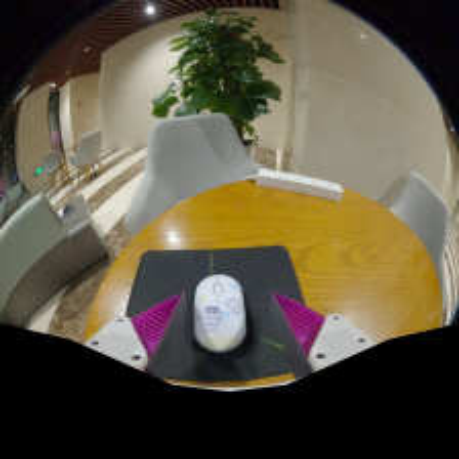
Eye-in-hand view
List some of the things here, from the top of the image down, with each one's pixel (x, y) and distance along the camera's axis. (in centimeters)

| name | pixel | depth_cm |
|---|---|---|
| gray chair | [187, 156] | 90.5 |
| white power strip | [306, 185] | 41.8 |
| white computer mouse | [220, 310] | 18.4 |
| black mouse pad | [269, 349] | 16.8 |

